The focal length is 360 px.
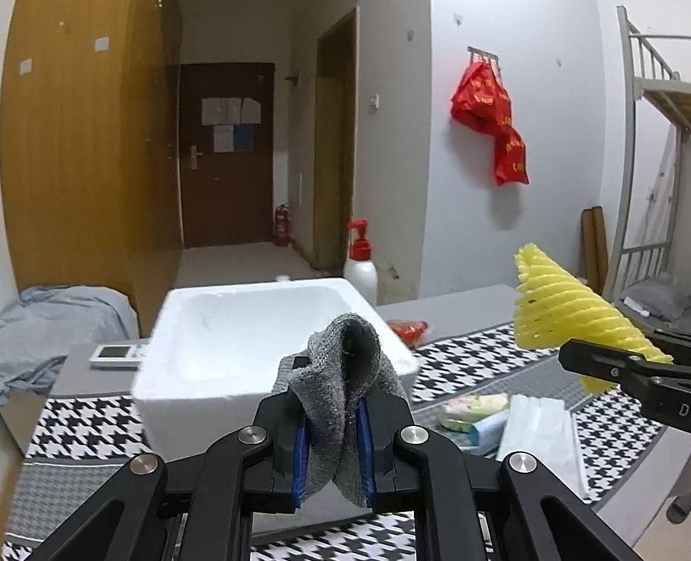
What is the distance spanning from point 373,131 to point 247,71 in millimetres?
2306

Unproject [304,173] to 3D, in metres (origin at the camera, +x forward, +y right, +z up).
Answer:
(3.172, -0.375, 0.990)

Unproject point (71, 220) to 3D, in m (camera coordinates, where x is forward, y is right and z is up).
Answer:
(1.084, -1.080, 0.233)

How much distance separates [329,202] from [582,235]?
203.4 cm

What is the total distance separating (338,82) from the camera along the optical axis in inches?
101.64

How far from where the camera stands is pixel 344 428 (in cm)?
9.4

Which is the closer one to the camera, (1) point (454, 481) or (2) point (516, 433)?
(1) point (454, 481)

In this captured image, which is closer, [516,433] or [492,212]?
[516,433]

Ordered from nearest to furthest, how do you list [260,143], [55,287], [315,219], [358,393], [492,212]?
1. [358,393]
2. [55,287]
3. [492,212]
4. [315,219]
5. [260,143]

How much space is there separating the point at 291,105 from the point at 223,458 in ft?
12.784

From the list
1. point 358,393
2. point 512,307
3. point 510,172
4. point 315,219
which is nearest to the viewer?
point 358,393

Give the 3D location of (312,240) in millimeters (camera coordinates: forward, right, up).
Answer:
(3151, -298, 357)

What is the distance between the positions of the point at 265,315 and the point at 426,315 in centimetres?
39.1

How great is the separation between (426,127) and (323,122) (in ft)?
4.966

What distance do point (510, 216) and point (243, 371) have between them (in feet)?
5.764

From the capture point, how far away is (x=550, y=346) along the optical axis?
0.612ft

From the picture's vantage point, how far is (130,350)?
46.4cm

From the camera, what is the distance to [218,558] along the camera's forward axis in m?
0.043

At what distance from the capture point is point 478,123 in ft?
4.647

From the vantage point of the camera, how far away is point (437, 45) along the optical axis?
1.286 metres

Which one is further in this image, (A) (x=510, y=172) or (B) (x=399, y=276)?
(B) (x=399, y=276)

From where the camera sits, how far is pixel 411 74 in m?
1.464

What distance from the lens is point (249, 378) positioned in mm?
199
